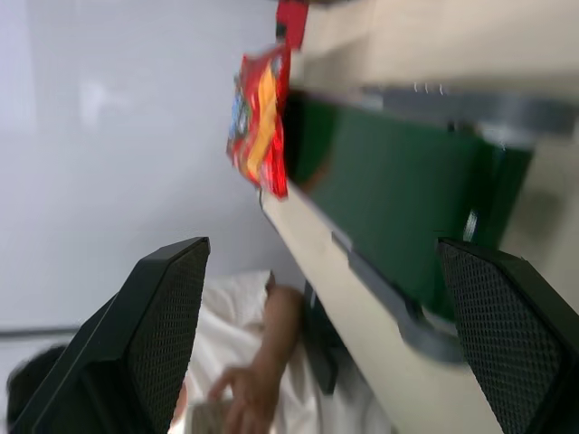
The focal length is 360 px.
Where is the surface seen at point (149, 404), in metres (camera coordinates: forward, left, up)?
(0.064, 0.025, -0.034)

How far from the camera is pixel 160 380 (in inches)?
2.68

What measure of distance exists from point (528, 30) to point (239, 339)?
694 mm

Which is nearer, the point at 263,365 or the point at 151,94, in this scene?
the point at 263,365

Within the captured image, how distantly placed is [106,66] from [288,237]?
0.599 meters

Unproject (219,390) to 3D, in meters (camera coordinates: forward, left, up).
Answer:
(0.565, 0.111, -0.277)

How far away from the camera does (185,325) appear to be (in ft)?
0.271

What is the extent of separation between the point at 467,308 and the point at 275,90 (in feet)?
0.929

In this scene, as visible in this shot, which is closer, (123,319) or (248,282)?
(123,319)

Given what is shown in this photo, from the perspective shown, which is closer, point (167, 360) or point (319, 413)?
point (167, 360)

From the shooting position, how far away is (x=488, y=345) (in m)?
0.077

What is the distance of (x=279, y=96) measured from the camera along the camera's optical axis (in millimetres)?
326

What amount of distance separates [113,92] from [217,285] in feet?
1.684

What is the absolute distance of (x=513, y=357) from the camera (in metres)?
0.070

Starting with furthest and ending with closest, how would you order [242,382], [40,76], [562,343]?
1. [40,76]
2. [242,382]
3. [562,343]

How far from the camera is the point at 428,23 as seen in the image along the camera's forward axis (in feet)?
0.824

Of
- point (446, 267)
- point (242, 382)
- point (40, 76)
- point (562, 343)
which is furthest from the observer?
point (40, 76)

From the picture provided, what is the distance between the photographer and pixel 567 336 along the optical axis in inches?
2.33

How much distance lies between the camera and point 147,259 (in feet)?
0.257

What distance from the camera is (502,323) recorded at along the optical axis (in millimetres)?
73

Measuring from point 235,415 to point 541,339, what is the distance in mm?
538

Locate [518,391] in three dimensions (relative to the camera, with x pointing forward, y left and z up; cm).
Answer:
(6.8, -4.5, -3.4)

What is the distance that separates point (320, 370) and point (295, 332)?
94 mm
